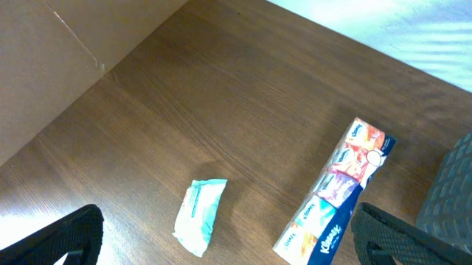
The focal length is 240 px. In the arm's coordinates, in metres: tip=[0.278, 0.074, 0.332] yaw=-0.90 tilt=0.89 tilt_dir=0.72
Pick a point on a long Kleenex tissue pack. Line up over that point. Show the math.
Long Kleenex tissue pack: pixel (307, 244)
Where the gripper would land: (248, 236)
Error right in the image ≈ 0.087 m
Error up in the image ≈ -0.011 m
Image right, in the arm's axes = (cos(yaw), sin(yaw)) = (cos(-0.90), sin(-0.90)) = (0.622, -0.783)
Image up, in the arm's axes = (-sin(yaw), cos(yaw)) = (0.783, 0.622)
Move = error right × image right + error up × image up = 0.087 × (0.622, -0.783) + (-0.011) × (0.783, 0.622) = (0.046, -0.075) m
Target = tip + move = (0.278, 0.074) + (0.046, -0.075) = (0.324, -0.001) m
Length of the move = √(0.046² + (-0.075)²) = 0.088 m
Already lined up (within 0.02 m)? 0.088 ≥ 0.02, so no
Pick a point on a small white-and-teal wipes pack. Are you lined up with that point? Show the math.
Small white-and-teal wipes pack: pixel (197, 213)
Where the gripper would land: (248, 236)
Error right in the image ≈ -0.081 m
Error up in the image ≈ 0.033 m
Image right, in the arm's axes = (cos(yaw), sin(yaw)) = (cos(-0.90), sin(-0.90)) = (0.622, -0.783)
Image up, in the arm's axes = (-sin(yaw), cos(yaw)) = (0.783, 0.622)
Move = error right × image right + error up × image up = -0.081 × (0.622, -0.783) + 0.033 × (0.783, 0.622) = (-0.025, 0.084) m
Target = tip + move = (0.278, 0.074) + (-0.025, 0.084) = (0.253, 0.158) m
Length of the move = √((-0.025)² + 0.084²) = 0.088 m
Lined up (within 0.02 m)? 0.088 ≥ 0.02, so no
